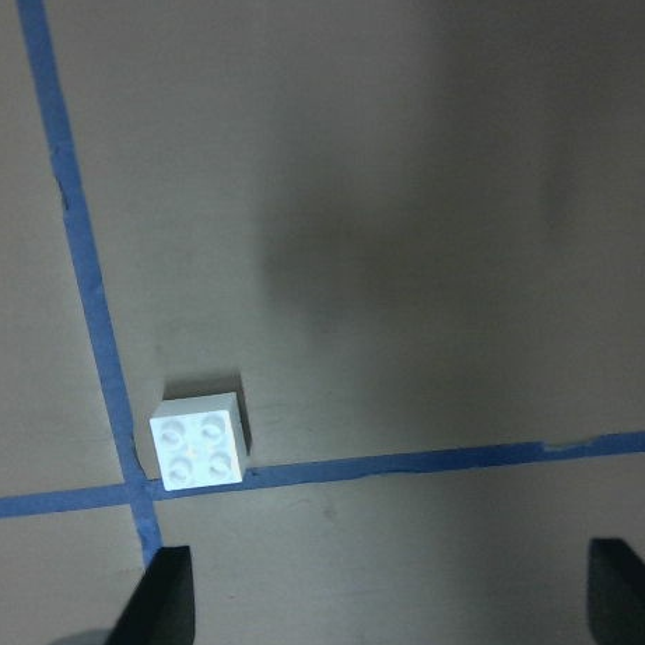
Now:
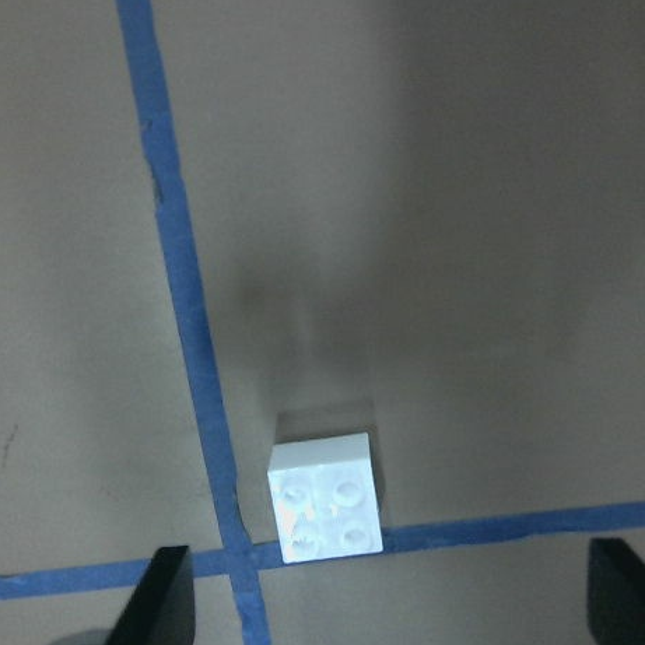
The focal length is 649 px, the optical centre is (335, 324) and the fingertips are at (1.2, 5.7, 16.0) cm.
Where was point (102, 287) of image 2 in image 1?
[22, 275]
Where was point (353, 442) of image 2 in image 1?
[223, 399]
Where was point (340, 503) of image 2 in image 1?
[206, 443]
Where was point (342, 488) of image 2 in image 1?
[207, 432]
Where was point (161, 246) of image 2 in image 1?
[68, 244]
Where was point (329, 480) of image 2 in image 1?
[197, 426]
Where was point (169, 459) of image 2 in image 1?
[79, 411]
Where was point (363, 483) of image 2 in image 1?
[223, 427]
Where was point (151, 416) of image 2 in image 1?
[64, 377]
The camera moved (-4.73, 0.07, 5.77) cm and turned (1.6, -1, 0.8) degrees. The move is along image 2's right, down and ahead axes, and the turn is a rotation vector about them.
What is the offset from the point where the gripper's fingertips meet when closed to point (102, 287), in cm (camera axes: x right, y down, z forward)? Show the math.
Match in image 1: (22, 275)
Lens distortion: small
Without the rotation = (22, 275) rotated by (-1.6, 1, -0.8) degrees = (36, 298)
Disparity in x = 36 − 102 = -66 px
Pixels from centre = 36 − 335 = -299 px
Depth = (focal length × move right − pixels from centre × move ahead) / disparity = (649 × (-4.73) − (-299) × 5.77) / (-66) = (-3069.77 − (-1725.23)) / (-66) = -1344.54 / (-66) = 20.4 cm
Right of the camera = (x − centre x) × depth / focal length = (102 − 335) × 20.4 / 649 = -7.3 cm
Down from the camera = (y − centre y) × depth / focal length = (287 − 324) × 20.4 / 649 = -1.2 cm
From the fingertips = (right, down, depth) − fingertips = (-7.3, -1.2, 20.4) − (1.2, 5.7, 16.0) = (-8.5, -6.9, 4.4) cm
Between the fingers? no
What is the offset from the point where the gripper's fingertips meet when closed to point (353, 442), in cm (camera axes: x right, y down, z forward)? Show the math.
Match in image 1: (223, 399)
Lens distortion: small
Without the rotation = (223, 399) rotated by (-1.6, 1, -0.8) degrees = (235, 419)
Disparity in x = 235 − 353 = -118 px
Pixels from centre = 235 − 335 = -100 px
Depth = (focal length × move right − pixels from centre × move ahead) / disparity = (649 × (-4.73) − (-100) × 5.77) / (-118) = (-3069.77 − (-577)) / (-118) = -2492.77 / (-118) = 21.1 cm
Right of the camera = (x − centre x) × depth / focal length = (353 − 335) × 21.1 / 649 = 0.6 cm
Down from the camera = (y − centre y) × depth / focal length = (442 − 324) × 21.1 / 649 = 3.8 cm
From the fingertips = (right, down, depth) − fingertips = (0.6, 3.8, 21.1) − (1.2, 5.7, 16.0) = (-0.6, -1.9, 5.1) cm
Between the fingers? no
